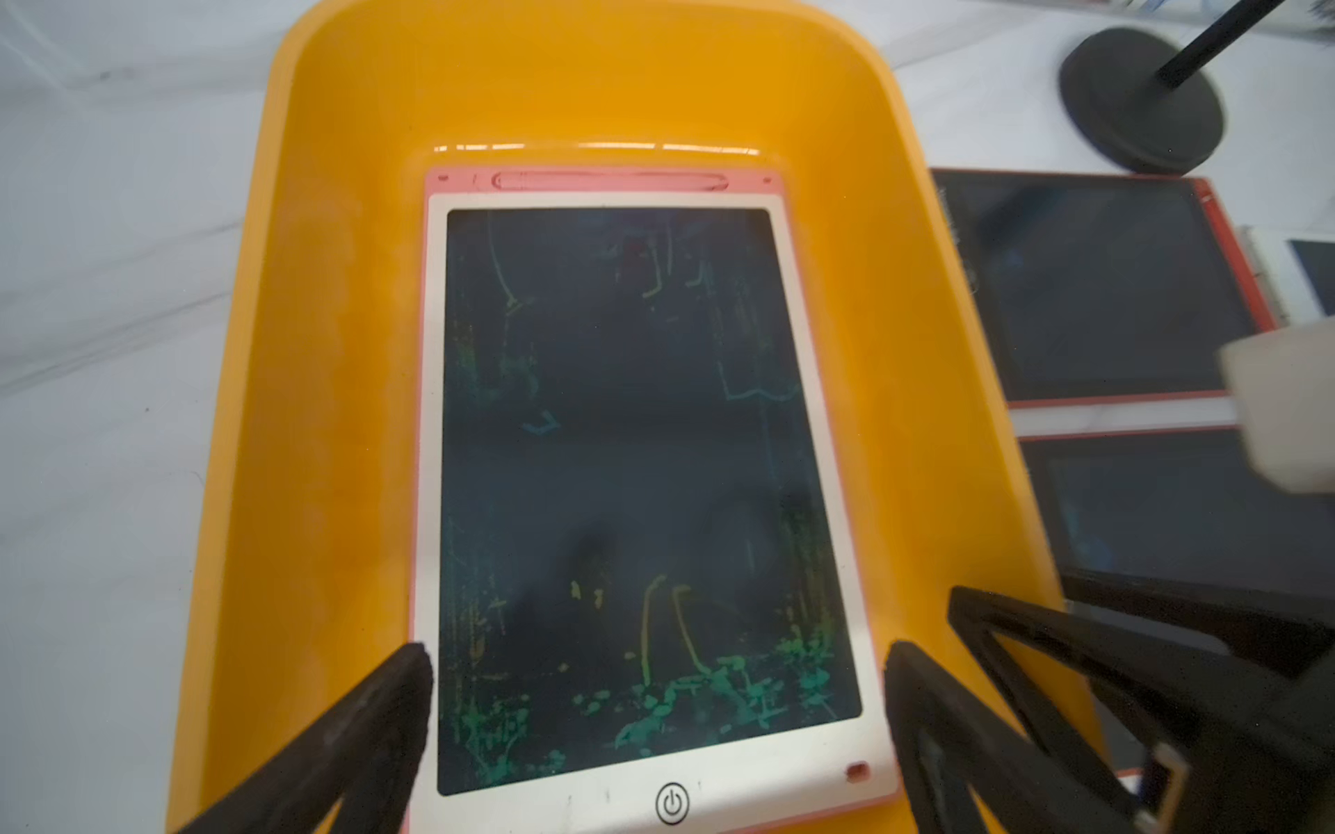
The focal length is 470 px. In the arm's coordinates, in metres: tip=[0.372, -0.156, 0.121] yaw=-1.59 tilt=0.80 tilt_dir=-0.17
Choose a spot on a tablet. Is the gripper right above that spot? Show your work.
Tablet: pixel (642, 615)
Spot straight below the gripper: (626, 622)
Offset right in the image ≈ 0.007 m
Offset up in the image ≈ 0.002 m
Image right, in the arm's axes = (cos(yaw), sin(yaw)) = (cos(-1.59), sin(-1.59)) = (-0.019, -1.000)
Image up, in the arm's axes = (-sin(yaw), cos(yaw)) = (1.000, -0.019)
Move = offset right · image right + offset up · image up = 0.007 · (-0.019, -1.000) + 0.002 · (1.000, -0.019) = (0.002, -0.007) m
New position = tip + move = (0.372, -0.156) + (0.002, -0.007) = (0.374, -0.163) m
Length of the move = √(0.002² + (-0.007)²) = 0.007 m
Lined up (within 0.02 m)? 0.007 < 0.02, so yes
